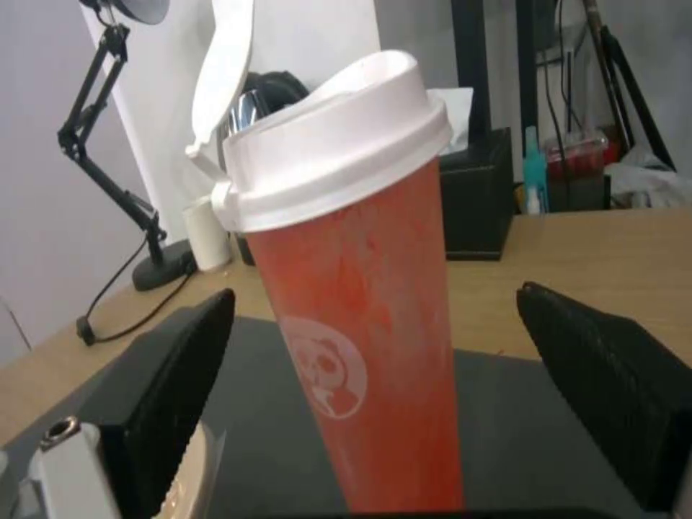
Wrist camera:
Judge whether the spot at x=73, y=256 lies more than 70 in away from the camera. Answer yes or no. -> no
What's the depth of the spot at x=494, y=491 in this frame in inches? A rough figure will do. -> approximately 9 in
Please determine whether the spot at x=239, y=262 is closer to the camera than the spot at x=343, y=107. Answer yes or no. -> no
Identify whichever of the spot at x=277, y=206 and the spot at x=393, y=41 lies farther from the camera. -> the spot at x=393, y=41
